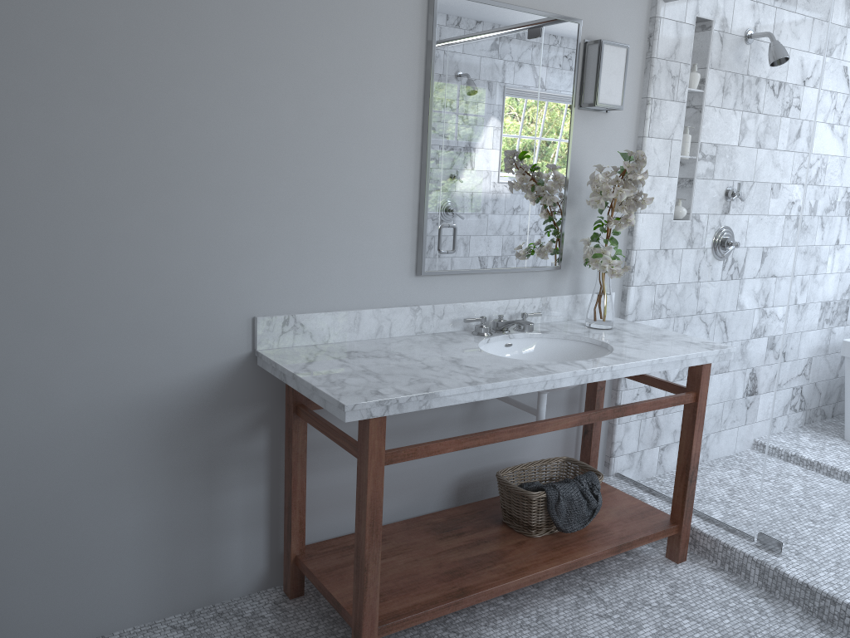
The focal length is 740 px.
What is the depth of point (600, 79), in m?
2.905
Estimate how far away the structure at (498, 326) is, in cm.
283.9
